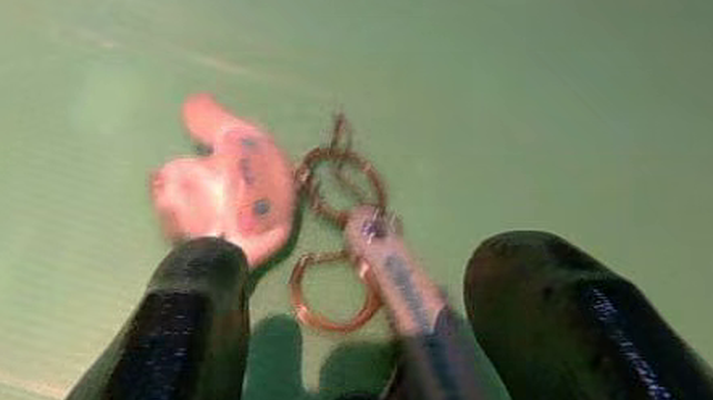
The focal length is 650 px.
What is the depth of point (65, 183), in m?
0.170
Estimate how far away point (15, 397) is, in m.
0.144
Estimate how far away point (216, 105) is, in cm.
18.0
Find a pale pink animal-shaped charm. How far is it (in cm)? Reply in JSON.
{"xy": [231, 192], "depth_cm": 16.0}
